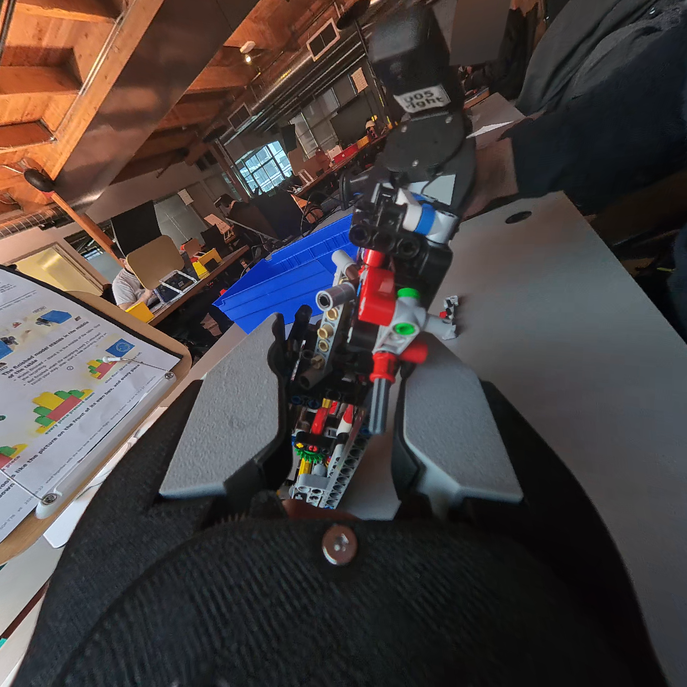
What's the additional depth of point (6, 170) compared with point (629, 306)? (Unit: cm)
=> Approx. 471.5 cm
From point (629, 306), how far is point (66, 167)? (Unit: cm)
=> Approx. 743.6 cm
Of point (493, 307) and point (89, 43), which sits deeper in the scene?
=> Point (89, 43)
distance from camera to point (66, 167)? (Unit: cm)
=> Approx. 491.3 cm
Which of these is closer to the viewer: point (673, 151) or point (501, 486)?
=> Point (501, 486)
